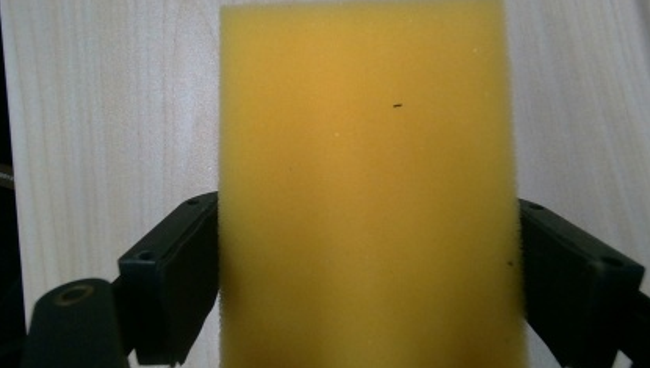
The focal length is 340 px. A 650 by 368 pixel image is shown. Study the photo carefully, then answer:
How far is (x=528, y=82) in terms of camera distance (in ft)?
0.370

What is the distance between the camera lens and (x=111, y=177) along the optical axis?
0.117m

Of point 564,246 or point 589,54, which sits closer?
point 564,246

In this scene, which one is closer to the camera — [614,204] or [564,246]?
[564,246]

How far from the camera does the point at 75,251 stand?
0.116 metres

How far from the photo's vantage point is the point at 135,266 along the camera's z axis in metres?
0.061

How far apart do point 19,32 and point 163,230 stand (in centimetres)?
11.1

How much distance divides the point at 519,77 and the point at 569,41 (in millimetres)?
21

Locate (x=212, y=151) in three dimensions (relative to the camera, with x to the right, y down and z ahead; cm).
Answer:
(-3.9, -1.1, 11.6)

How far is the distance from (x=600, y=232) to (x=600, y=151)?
2.6 cm

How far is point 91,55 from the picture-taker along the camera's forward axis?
12.0 centimetres

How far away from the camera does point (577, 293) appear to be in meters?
0.065

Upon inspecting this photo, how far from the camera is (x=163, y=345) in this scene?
6.5cm

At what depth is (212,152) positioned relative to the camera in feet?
0.380

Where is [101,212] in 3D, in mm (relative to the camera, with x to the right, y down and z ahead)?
(-77, 10, 116)

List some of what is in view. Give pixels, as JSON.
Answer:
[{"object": "yellow sponge", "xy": [368, 191]}]

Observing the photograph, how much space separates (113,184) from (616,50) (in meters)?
0.175

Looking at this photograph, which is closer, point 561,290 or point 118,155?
point 561,290
